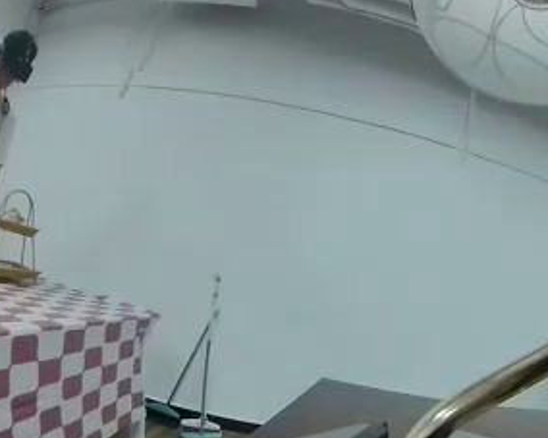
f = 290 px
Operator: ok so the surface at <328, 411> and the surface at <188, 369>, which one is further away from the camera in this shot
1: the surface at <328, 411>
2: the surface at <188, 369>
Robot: 2
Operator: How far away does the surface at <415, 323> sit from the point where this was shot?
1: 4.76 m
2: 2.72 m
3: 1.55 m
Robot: 3
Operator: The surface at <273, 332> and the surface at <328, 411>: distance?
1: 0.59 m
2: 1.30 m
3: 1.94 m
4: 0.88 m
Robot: 2
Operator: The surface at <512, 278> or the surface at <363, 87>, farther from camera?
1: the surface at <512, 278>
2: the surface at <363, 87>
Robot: 2
